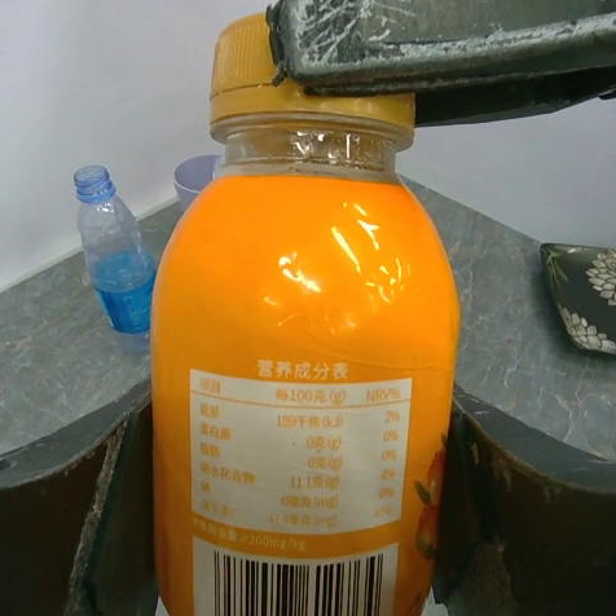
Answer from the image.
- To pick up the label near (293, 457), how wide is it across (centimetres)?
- 2.5 cm
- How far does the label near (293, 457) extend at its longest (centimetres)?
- 3.6 cm
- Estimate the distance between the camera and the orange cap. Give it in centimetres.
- 8.7 cm
